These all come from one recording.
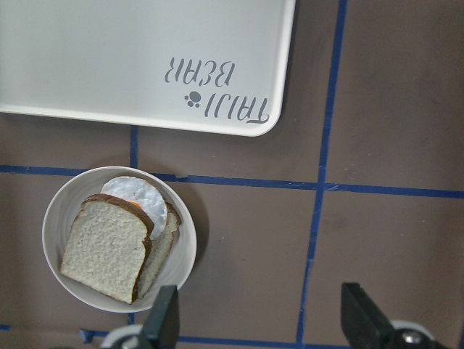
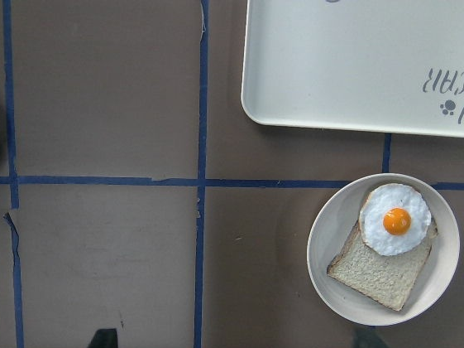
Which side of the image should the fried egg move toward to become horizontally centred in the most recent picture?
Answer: left
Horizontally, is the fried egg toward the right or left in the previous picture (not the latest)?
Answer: left
